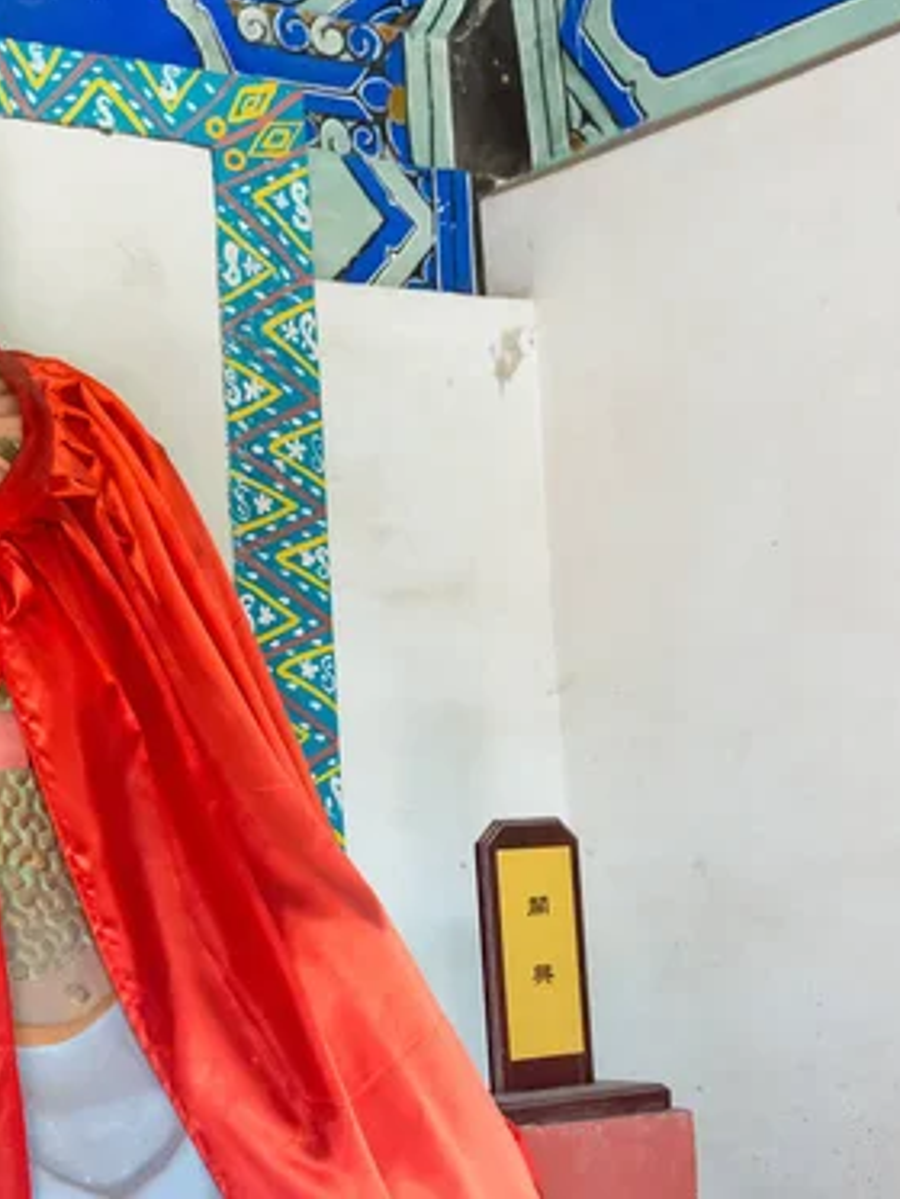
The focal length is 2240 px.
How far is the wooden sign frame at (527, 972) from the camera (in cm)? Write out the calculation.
Endpoints: (523, 819), (542, 1089)
Actual size ≈ 27.0 cm
Apparent size = √((542 − 523)² + (1089 − 819)²) = 271 px
Distance = focal length × actual size ÷ apparent size = 2240 × 27.0 ÷ 271 = 223.2 cm
